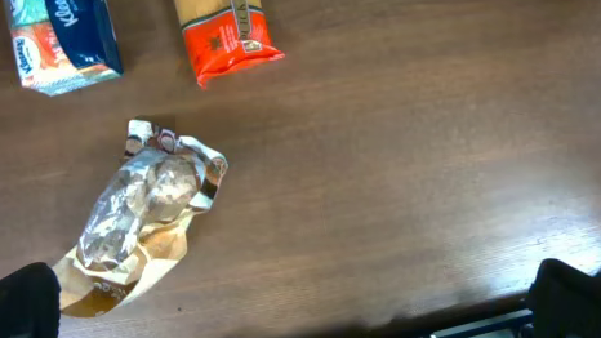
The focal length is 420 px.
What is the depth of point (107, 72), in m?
0.395
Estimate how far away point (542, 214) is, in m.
0.446
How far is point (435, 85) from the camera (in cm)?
44.6
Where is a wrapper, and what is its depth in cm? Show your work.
Pixel: (129, 249)
Opposite edges: (90, 316), (185, 137)
Size in the image = sqrt((185 - 90)^2 + (316 - 137)^2) = 203 px
Actual size: about 18.0 cm
Depth = focal length * actual size / size in the image = 420 * 18.0 / 203 = 37.2 cm
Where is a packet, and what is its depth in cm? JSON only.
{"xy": [66, 53], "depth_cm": 35.7}
